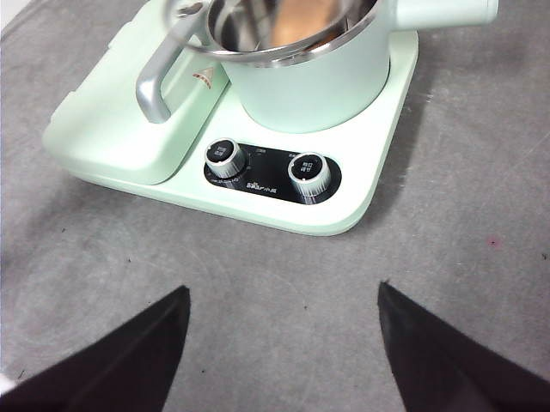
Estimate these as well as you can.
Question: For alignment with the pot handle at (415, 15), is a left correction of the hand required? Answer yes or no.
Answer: no

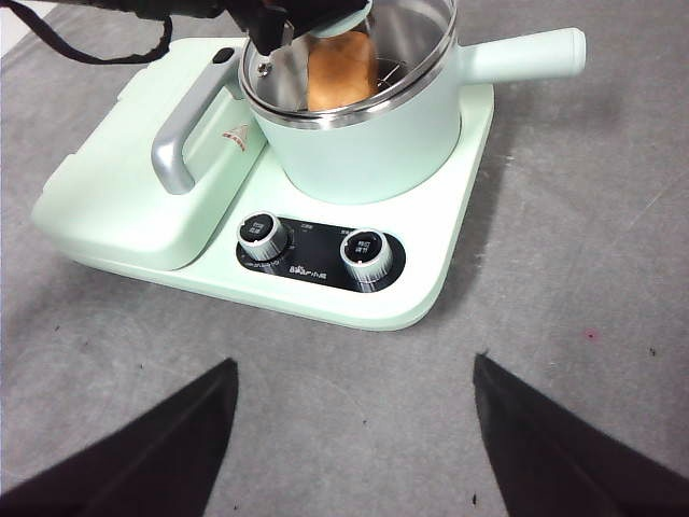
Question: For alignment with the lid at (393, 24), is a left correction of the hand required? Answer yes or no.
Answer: no

